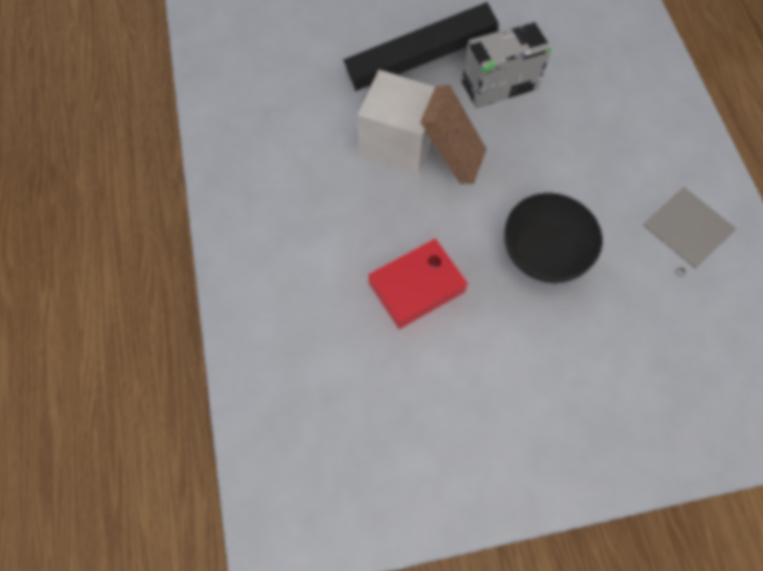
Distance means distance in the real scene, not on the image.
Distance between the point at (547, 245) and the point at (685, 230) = 202 mm
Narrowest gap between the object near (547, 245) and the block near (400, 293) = 66 mm
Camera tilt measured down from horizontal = 65°
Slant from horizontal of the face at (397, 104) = 0°
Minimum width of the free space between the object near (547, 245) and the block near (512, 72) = 194 mm
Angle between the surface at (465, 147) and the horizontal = 58°
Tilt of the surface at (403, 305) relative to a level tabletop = 1°
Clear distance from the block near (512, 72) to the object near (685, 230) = 262 mm
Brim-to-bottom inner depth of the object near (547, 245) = 44 mm
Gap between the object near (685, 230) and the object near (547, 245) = 93 mm
